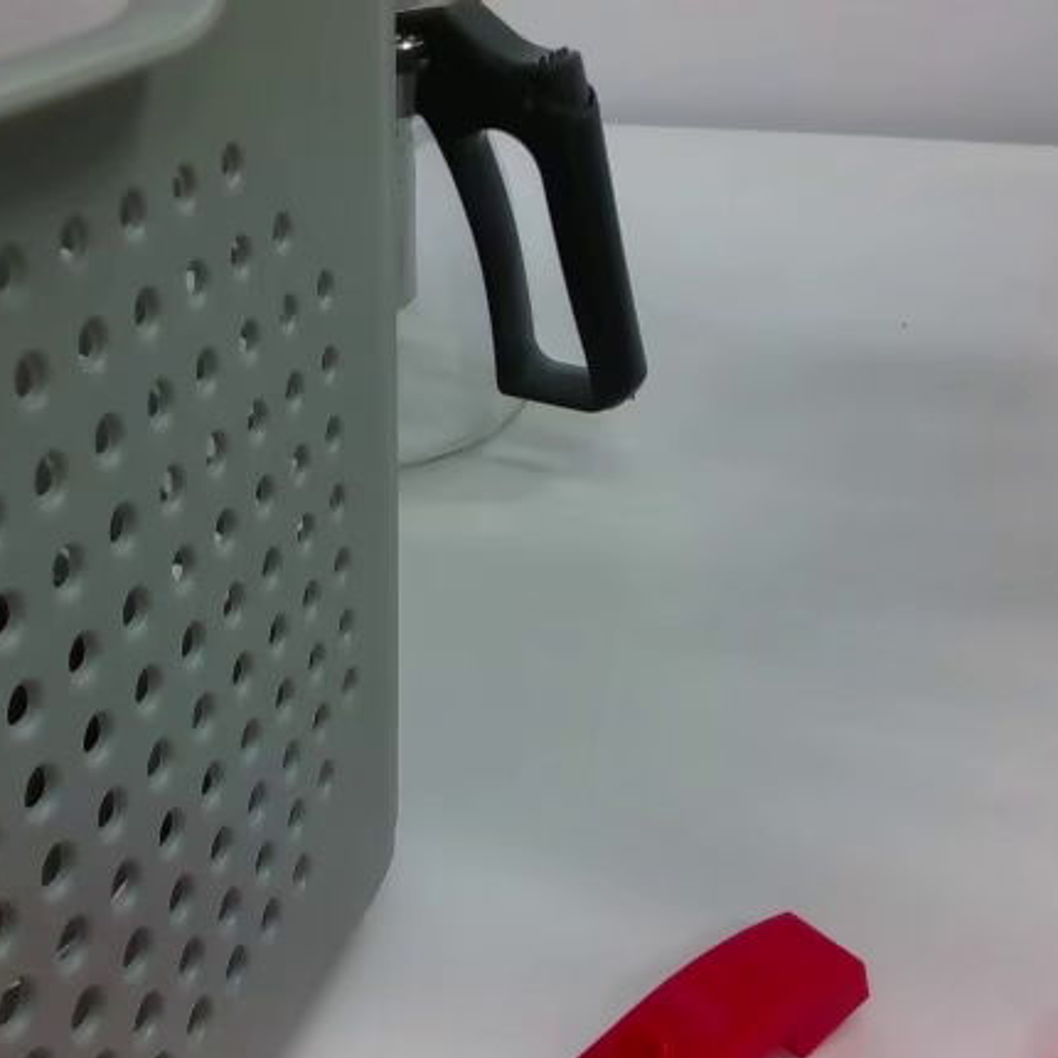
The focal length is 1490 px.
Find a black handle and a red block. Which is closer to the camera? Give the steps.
Black handle: at (488, 79), depth ≈ 37.2 cm
Red block: at (776, 985), depth ≈ 23.3 cm
Depths: 23.3 < 37.2
Answer: red block
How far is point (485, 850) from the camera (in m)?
0.28
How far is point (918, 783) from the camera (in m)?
0.29
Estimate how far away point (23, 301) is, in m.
0.14
